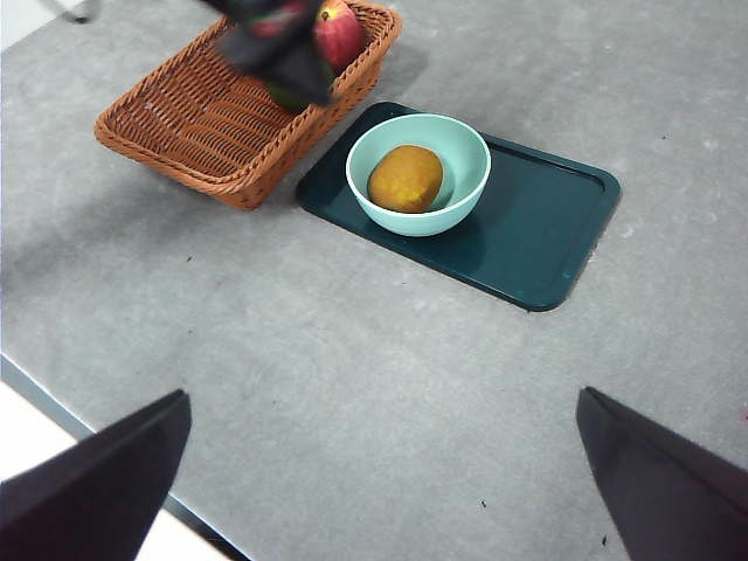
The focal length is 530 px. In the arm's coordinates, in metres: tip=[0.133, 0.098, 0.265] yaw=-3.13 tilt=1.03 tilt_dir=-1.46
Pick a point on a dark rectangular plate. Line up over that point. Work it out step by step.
Dark rectangular plate: pixel (538, 234)
Where the gripper would land: below the image
Offset right in the image ≈ 0.098 m
Offset up in the image ≈ 0.254 m
Image right, in the arm's axes = (cos(yaw), sin(yaw)) = (cos(-3.13), sin(-3.13)) = (-1.000, -0.012)
Image up, in the arm's axes = (-sin(yaw), cos(yaw)) = (0.012, -1.000)
Move = offset right × image right + offset up × image up = 0.098 × (-1.000, -0.012) + 0.254 × (0.012, -1.000) = (-0.095, -0.255) m
New position = tip + move = (0.133, 0.098) + (-0.095, -0.255) = (0.038, -0.157) m
Length of the move = √((-0.095)² + (-0.255)²) = 0.272 m
Already lined up (within 0.02 m)? 0.272 ≥ 0.02, so no
